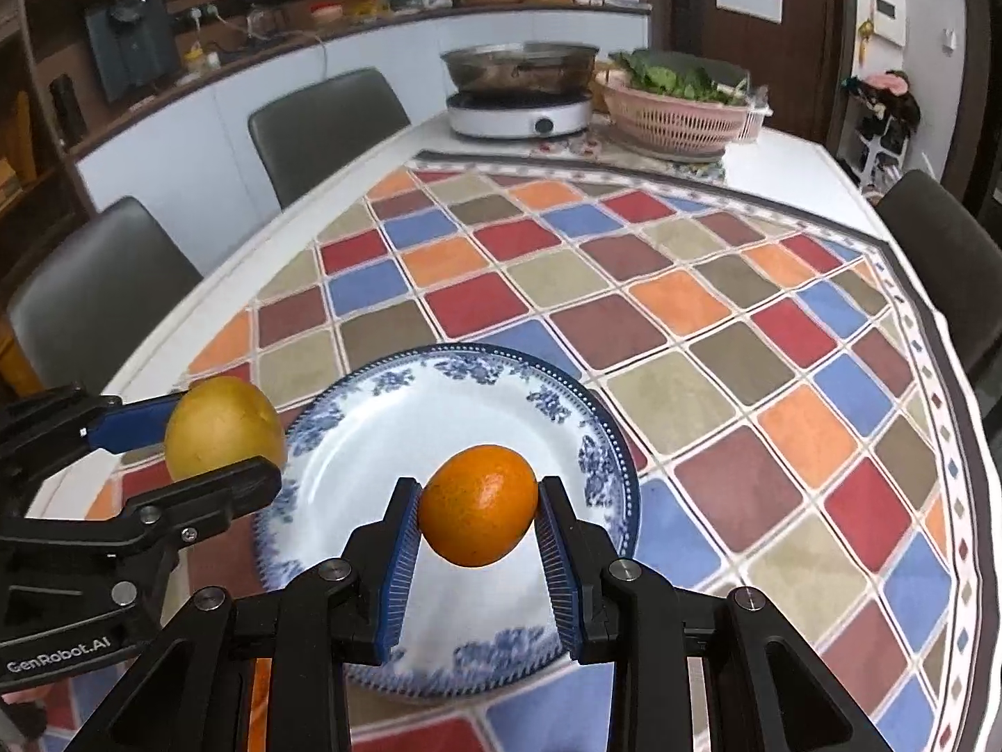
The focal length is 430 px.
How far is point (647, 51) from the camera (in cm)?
86.9
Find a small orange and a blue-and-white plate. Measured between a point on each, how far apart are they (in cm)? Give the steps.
Small orange: pixel (477, 508), depth: about 10.2 cm
Blue-and-white plate: pixel (477, 631), depth: about 17.8 cm
Offset in the image plane: about 8.9 cm
Depth offset = 17.8 - 10.2 = 7.6 cm
Distance = sqrt(offset in the image plane^2 + depth offset^2) = sqrt(8.9^2 + 7.6^2) = 11.7 cm
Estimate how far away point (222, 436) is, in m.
0.12
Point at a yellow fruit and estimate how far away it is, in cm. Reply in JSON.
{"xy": [222, 424], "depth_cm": 12.5}
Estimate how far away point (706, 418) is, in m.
0.25
